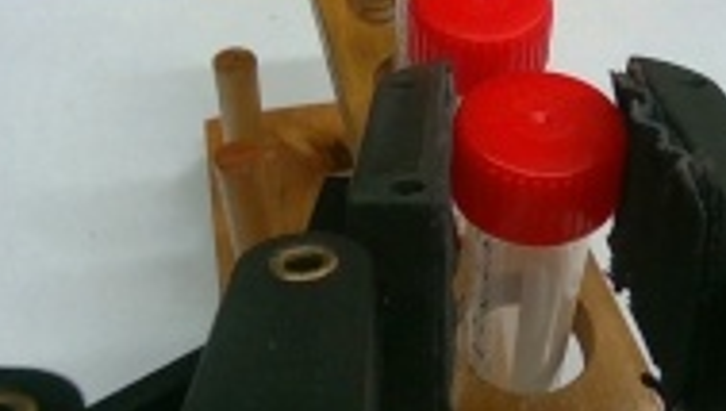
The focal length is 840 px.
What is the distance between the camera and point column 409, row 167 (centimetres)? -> 8.0
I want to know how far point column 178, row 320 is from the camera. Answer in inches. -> 9.3
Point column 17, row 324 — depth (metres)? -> 0.237
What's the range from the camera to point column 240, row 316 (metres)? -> 0.067
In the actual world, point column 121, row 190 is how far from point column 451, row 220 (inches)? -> 7.9
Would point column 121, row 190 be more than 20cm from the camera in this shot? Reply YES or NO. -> YES.
